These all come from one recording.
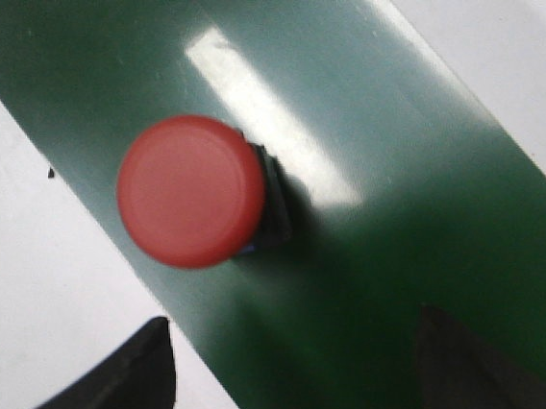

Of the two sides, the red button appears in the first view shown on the left.
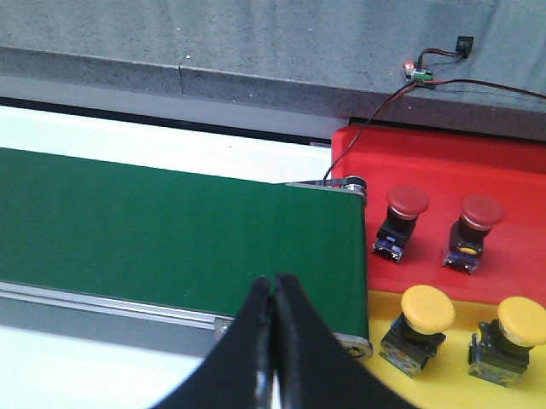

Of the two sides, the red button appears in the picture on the right.
